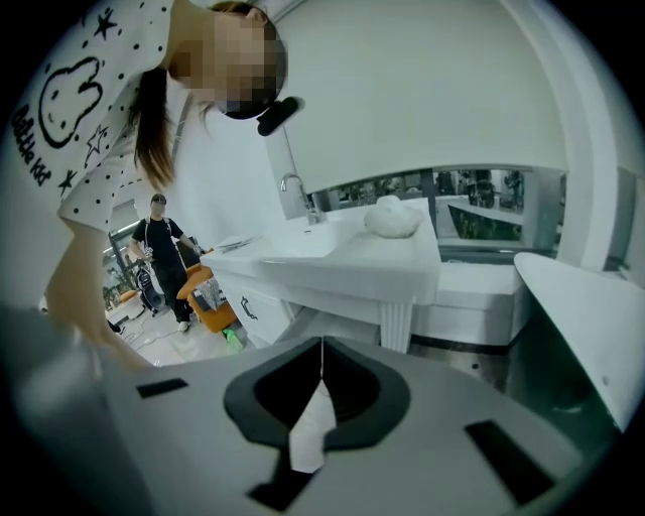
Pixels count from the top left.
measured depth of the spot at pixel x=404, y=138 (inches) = 21.0
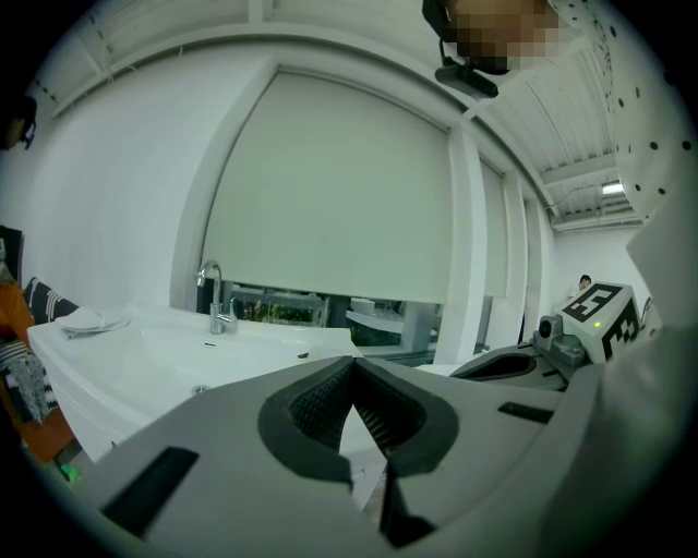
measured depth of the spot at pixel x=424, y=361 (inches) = 49.3
